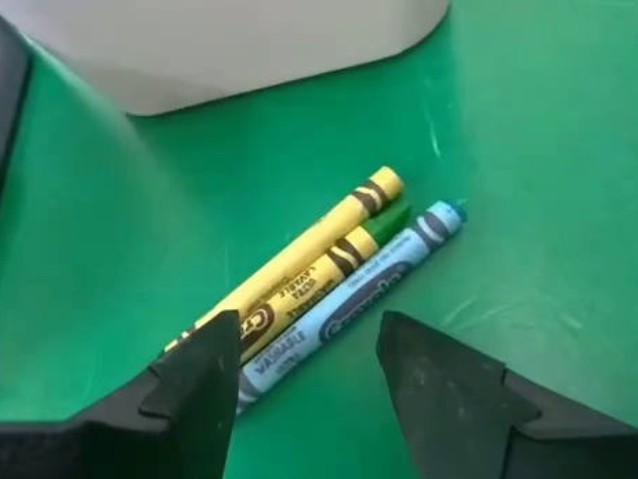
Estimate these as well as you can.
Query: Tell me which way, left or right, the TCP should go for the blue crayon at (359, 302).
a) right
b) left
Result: a) right
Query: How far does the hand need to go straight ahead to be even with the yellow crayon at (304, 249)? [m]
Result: 0.012 m
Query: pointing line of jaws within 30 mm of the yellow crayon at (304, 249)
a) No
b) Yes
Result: b) Yes
